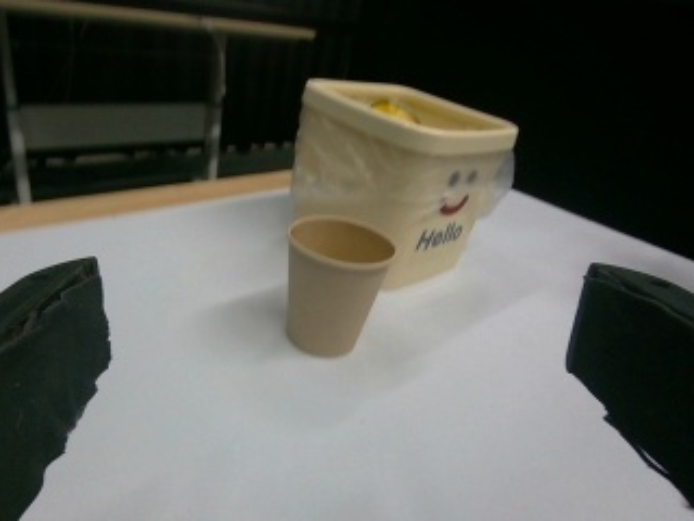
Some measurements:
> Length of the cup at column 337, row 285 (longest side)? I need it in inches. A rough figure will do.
4 in
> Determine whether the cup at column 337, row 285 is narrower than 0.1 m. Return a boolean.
True
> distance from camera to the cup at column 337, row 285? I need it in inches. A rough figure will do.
12 in
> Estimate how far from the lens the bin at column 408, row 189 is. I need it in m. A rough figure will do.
0.37 m
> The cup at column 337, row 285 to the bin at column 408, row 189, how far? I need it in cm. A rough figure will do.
12 cm
